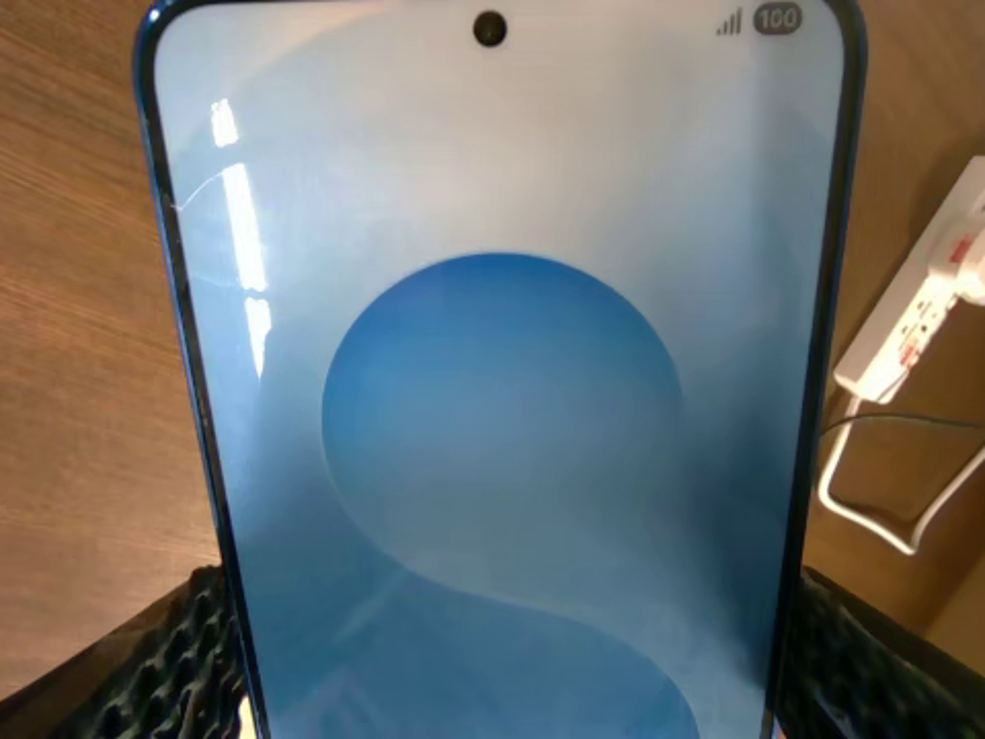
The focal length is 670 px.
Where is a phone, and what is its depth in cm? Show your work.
Location: (503, 196)
Endpoints: (187, 369), (823, 369)
Apparent span = 823 - 187 = 636 px
Physical span ~ 7.4 cm
Depth = focal length * physical span / apparent span = 670 * 7.4 / 636 = 7.8 cm
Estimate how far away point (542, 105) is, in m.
0.07
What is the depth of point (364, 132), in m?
0.07
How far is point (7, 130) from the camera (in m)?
0.26
